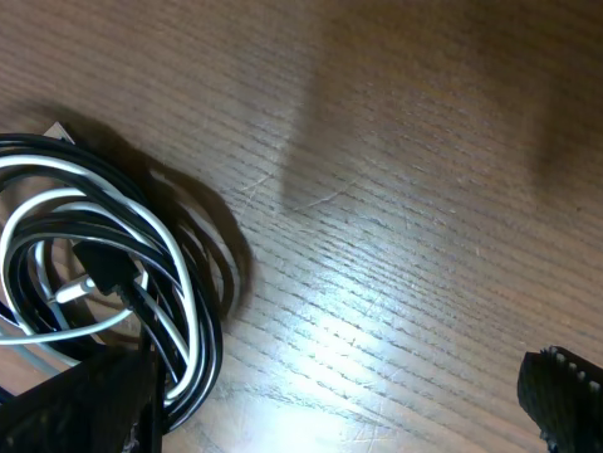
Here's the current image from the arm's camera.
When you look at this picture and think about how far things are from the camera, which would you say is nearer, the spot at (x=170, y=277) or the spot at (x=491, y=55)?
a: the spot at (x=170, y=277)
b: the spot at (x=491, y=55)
b
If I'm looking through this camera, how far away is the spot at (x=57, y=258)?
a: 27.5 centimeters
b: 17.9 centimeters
b
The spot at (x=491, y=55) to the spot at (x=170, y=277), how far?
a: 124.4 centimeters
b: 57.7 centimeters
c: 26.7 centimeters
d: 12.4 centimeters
d
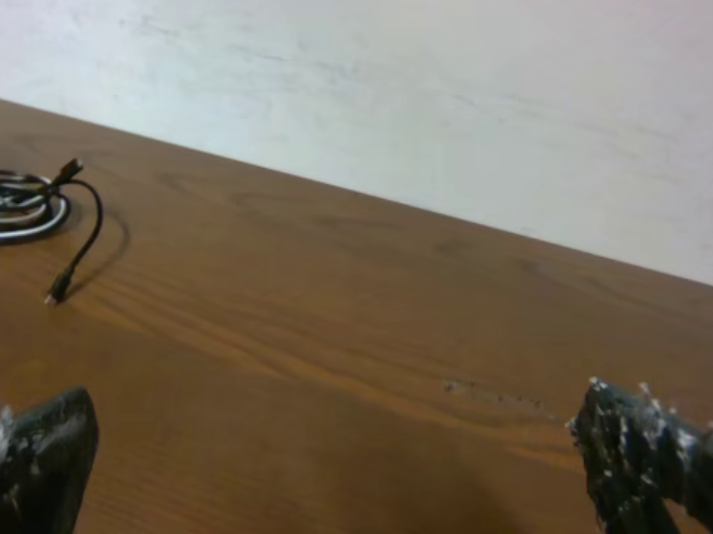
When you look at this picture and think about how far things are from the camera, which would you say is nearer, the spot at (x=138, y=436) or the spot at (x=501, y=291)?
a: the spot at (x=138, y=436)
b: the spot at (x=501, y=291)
a
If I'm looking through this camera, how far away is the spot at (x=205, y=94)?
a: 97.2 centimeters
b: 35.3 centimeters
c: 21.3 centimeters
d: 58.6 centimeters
d
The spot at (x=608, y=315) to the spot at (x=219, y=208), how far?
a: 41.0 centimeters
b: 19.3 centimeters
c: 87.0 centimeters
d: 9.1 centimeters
a
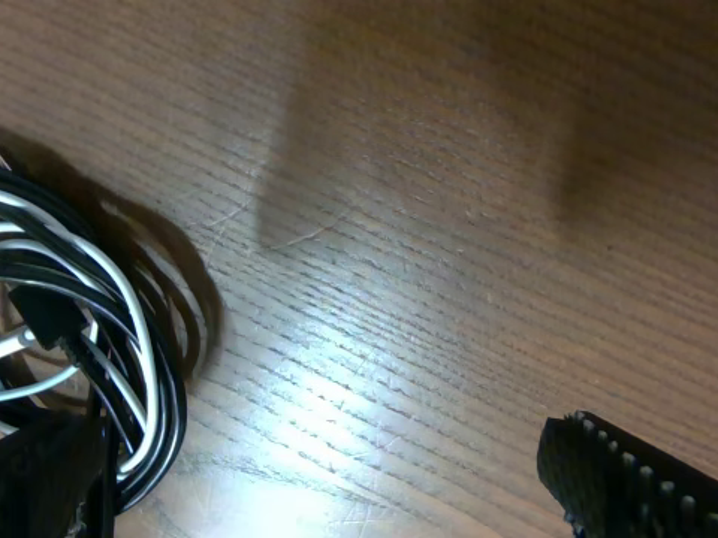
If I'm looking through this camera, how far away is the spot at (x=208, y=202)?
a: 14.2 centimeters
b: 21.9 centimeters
a
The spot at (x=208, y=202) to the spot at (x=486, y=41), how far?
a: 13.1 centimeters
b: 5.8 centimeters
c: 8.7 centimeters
c
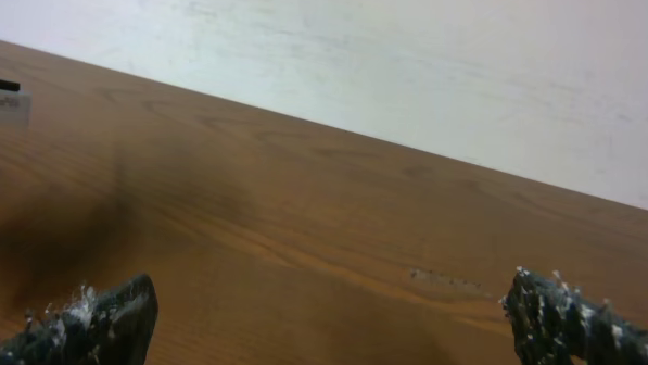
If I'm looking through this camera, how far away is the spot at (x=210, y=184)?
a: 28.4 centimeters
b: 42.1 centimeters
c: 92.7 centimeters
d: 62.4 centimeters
b
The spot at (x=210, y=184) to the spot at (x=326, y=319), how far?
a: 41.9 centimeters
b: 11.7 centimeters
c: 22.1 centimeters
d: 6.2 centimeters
c
